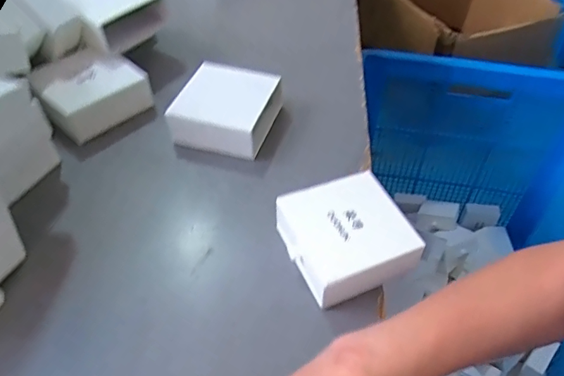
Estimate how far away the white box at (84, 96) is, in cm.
48.9
